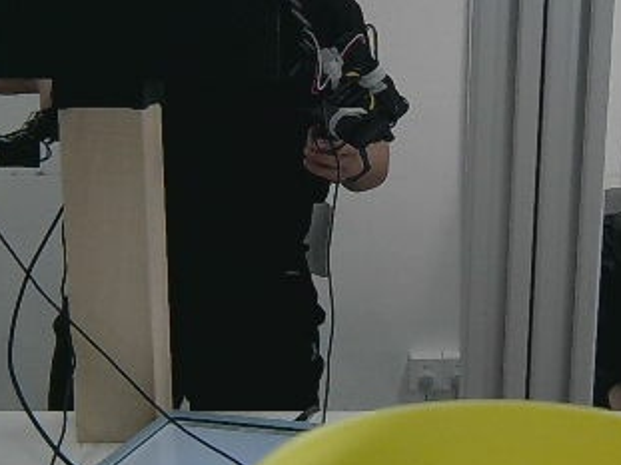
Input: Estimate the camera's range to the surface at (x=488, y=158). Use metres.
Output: 0.41 m
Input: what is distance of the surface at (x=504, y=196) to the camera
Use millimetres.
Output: 417 mm
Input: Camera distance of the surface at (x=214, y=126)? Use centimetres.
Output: 136 cm
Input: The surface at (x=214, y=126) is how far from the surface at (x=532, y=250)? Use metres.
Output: 0.99 m
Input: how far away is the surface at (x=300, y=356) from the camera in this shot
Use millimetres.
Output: 1505 mm
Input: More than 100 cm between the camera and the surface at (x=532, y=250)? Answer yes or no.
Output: no
